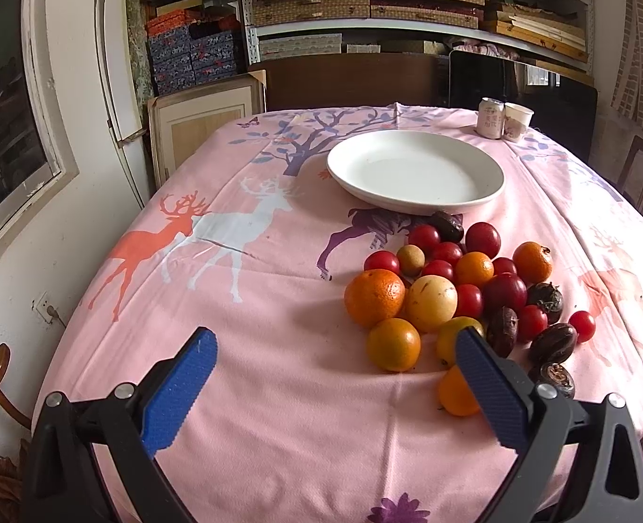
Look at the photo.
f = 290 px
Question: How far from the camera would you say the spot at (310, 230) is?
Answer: It's 12.9 inches away.

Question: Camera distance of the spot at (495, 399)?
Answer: 2.8 inches, roughly.

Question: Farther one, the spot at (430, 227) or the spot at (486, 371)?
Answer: It would be the spot at (430, 227).

